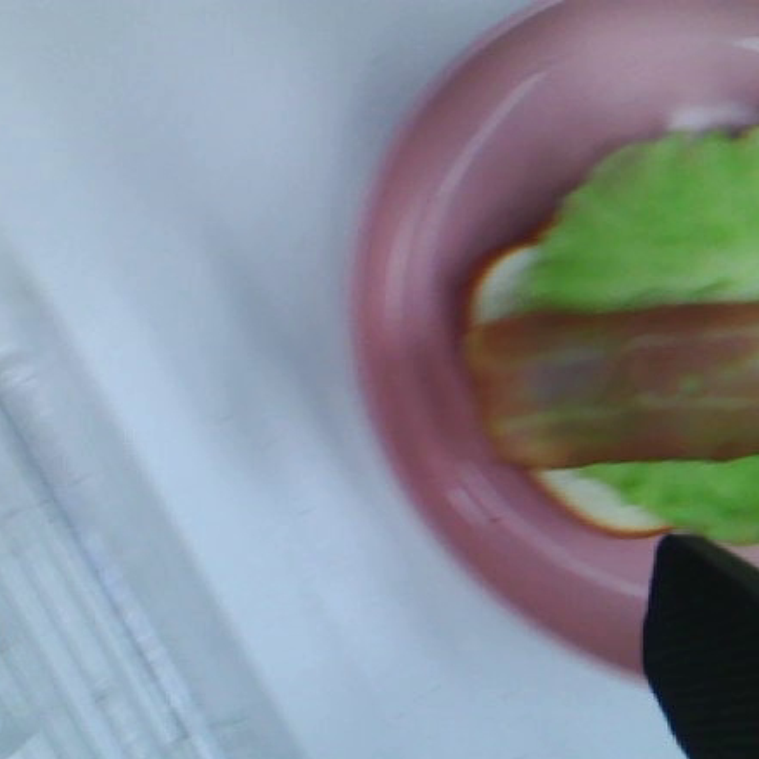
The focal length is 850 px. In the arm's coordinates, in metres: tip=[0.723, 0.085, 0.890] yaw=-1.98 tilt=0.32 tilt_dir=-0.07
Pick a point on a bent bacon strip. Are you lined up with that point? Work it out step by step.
Bent bacon strip: pixel (718, 381)
Where the gripper would land: (356, 445)
Gap right in the image ≈ 0.098 m
Gap up in the image ≈ 0.025 m
Image right, in the arm's axes = (cos(yaw), sin(yaw)) = (cos(-1.98), sin(-1.98)) = (-0.398, -0.917)
Image up, in the arm's axes = (-sin(yaw), cos(yaw)) = (0.917, -0.398)
Move = gap right × image right + gap up × image up = 0.098 × (-0.398, -0.917) + 0.025 × (0.917, -0.398) = (-0.016, -0.100) m
Goal = tip + move = (0.723, 0.085) + (-0.016, -0.100) = (0.707, -0.015) m
Length of the move = √((-0.016)² + (-0.100)²) = 0.101 m
Lined up (within 0.02 m)? 0.101 ≥ 0.02, so no
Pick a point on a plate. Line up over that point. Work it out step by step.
Plate: pixel (571, 82)
Where the gripper would land: (356, 445)
Gap right in the image ≈ 0.063 m
Gap up in the image ≈ 0.112 m
Image right, in the arm's axes = (cos(yaw), sin(yaw)) = (cos(-1.98), sin(-1.98)) = (-0.398, -0.917)
Image up, in the arm's axes = (-sin(yaw), cos(yaw)) = (0.917, -0.398)
Move = gap right × image right + gap up × image up = 0.063 × (-0.398, -0.917) + 0.112 × (0.917, -0.398) = (0.078, -0.102) m
Goal = tip + move = (0.723, 0.085) + (0.078, -0.102) = (0.801, -0.017) m
Length of the move = √(0.078² + (-0.102)²) = 0.128 m
Lined up already (within 0.02 m)? 0.128 ≥ 0.02, so no
